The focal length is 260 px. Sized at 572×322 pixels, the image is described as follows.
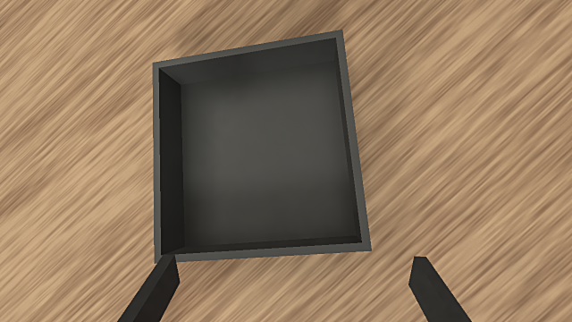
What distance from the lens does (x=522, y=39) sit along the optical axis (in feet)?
0.579

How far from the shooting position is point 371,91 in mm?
187

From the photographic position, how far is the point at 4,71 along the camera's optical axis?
24.2 cm

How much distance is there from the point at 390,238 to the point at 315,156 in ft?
0.245

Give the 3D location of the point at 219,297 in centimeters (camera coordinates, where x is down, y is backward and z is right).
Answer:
(9.7, -18.3, -4.8)

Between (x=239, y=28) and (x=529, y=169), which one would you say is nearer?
(x=529, y=169)

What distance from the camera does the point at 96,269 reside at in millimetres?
200

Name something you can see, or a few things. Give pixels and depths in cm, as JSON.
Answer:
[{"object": "tray", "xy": [257, 153], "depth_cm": 19.1}]

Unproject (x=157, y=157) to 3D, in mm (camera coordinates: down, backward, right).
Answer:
(-2, -171, -86)

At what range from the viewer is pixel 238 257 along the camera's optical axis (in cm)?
15.4

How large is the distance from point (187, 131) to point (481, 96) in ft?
0.702

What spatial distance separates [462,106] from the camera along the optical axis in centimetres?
17.6

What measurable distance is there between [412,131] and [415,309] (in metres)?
0.116

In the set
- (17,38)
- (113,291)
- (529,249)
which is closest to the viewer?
(529,249)

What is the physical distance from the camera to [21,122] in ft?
0.758

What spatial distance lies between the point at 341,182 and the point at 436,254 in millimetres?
76

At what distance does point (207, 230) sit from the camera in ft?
0.618

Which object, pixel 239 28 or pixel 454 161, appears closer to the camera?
pixel 454 161
